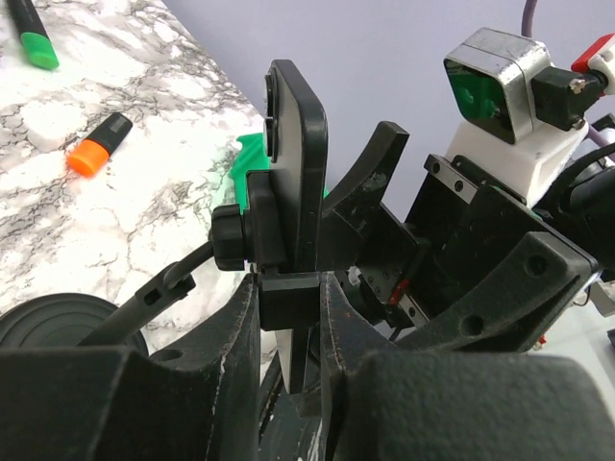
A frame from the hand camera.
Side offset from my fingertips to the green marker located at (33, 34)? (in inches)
Left: 11.1in.
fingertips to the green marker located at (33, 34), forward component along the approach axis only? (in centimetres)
About 32.7cm.
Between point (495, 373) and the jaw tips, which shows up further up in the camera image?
The jaw tips.
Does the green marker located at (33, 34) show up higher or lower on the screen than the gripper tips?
Higher.
